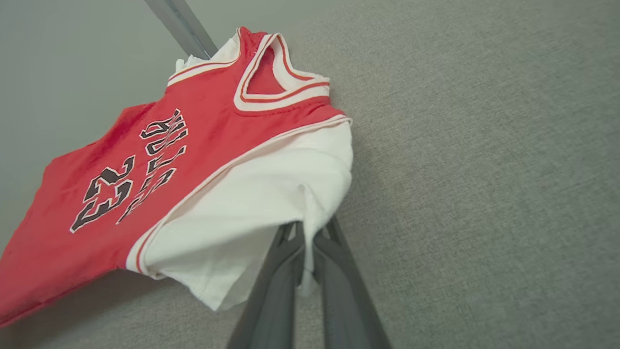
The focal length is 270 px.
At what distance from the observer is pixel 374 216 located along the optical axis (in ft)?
0.556

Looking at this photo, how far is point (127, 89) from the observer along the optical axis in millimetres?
596

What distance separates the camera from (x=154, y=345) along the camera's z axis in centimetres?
17.9

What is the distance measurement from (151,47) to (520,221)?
0.651 meters

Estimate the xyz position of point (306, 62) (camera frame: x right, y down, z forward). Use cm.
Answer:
(-0.4, -12.2, 30.0)

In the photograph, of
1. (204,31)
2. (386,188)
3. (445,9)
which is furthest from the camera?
(204,31)

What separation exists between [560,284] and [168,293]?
0.236 m

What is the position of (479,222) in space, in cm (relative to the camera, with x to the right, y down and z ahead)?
(9.1, 2.6, 14.9)

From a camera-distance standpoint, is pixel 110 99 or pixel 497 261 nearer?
pixel 497 261

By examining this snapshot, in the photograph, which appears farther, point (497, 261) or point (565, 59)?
point (565, 59)

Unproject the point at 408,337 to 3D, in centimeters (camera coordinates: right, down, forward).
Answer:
(4.8, 7.9, 13.1)

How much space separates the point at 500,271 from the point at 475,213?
32mm

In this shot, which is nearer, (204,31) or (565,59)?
(565,59)

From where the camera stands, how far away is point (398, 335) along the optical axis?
0.133m

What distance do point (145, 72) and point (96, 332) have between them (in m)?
0.540

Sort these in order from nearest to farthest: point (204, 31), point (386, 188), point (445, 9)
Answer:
1. point (386, 188)
2. point (445, 9)
3. point (204, 31)

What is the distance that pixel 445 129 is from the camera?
0.188 meters

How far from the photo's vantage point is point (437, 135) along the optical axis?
0.186 meters

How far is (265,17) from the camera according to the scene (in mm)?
523

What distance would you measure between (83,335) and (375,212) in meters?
0.253

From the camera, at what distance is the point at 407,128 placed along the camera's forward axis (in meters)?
0.198

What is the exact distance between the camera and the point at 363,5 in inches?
13.37

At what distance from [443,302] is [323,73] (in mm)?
220
